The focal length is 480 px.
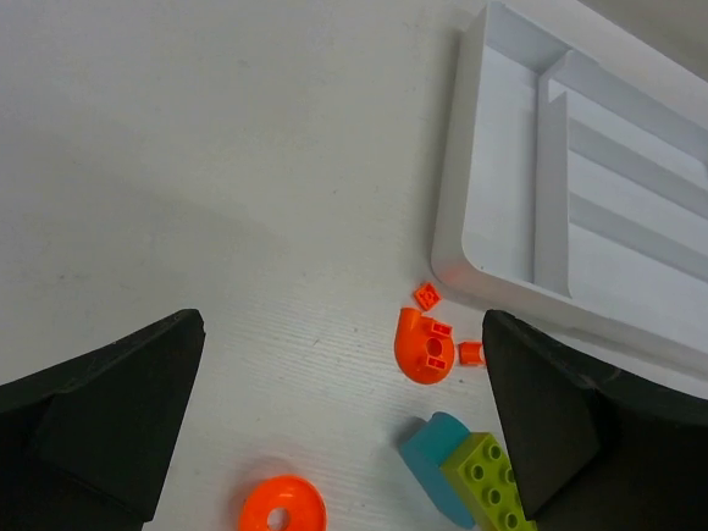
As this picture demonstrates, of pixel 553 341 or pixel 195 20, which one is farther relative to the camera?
pixel 195 20

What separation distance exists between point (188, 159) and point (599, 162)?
38.4cm

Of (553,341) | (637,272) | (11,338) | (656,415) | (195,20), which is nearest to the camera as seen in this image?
(656,415)

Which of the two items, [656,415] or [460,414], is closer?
[656,415]

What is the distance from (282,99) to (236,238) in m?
0.117

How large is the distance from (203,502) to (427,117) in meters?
0.324

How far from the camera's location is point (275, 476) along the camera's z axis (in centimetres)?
27.2

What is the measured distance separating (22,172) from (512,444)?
290 mm

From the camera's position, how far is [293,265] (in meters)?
0.316

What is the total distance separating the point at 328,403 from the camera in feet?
0.972

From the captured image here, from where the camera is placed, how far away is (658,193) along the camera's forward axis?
489mm

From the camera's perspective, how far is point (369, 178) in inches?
14.17

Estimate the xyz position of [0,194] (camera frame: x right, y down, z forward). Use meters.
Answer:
(-0.194, -0.039, 0.265)

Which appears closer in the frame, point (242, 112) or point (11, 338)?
point (11, 338)

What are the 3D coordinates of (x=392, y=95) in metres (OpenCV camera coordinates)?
(0.032, -0.140, 0.394)

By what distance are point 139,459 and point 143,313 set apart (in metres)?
0.178

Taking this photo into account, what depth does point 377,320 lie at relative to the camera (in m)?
0.326

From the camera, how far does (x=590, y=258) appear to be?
420 millimetres

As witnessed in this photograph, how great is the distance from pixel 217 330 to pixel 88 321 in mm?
68

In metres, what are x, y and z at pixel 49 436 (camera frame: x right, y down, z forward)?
(-0.050, 0.028, 0.079)

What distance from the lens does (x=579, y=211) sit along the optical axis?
1.346 feet

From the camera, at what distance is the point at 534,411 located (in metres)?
0.109

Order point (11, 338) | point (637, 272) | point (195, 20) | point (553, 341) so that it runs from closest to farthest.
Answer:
point (553, 341) < point (11, 338) < point (195, 20) < point (637, 272)
